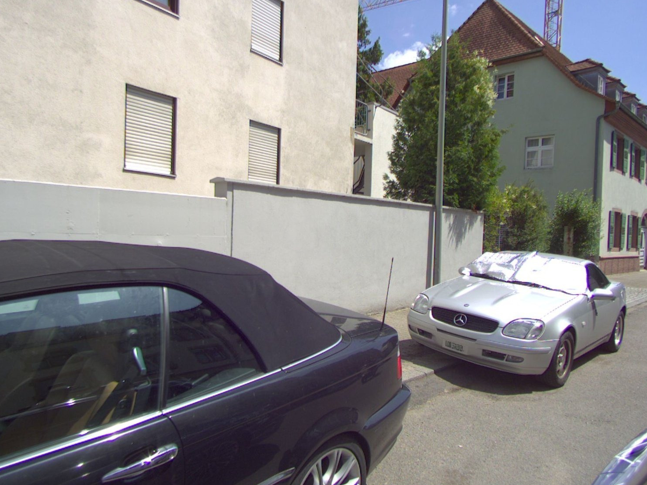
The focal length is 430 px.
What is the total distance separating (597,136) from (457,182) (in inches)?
519

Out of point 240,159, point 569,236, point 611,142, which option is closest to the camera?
point 240,159

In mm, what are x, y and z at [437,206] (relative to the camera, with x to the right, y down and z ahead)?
(2293, -707, 9103)

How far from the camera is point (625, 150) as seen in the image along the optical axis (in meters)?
21.5

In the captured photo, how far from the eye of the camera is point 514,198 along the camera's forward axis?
1329 centimetres

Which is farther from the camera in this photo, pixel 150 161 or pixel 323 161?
pixel 323 161

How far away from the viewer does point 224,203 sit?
534 centimetres

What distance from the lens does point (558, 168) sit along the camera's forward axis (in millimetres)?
20321

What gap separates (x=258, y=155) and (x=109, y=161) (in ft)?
10.7

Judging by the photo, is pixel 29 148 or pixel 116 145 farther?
pixel 116 145

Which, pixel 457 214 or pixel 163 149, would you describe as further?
pixel 457 214

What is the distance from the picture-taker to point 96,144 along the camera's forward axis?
6229 mm

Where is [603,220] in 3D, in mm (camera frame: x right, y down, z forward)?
(11527, -871, 19307)

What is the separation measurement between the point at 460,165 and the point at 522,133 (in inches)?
520

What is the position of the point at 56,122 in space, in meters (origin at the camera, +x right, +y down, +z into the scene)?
(-3.77, -1.64, 5.78)

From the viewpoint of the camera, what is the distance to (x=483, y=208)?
10.9 metres

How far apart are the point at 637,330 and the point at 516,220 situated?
5.22 m

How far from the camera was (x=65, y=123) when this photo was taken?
19.3 ft

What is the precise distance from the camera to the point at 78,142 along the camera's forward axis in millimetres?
6022

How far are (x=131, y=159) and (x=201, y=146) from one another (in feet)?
4.59

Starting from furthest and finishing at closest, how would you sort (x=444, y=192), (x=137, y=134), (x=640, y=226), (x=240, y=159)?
1. (x=640, y=226)
2. (x=444, y=192)
3. (x=240, y=159)
4. (x=137, y=134)

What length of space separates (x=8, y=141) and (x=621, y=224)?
2421cm

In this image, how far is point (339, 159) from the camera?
1124 centimetres
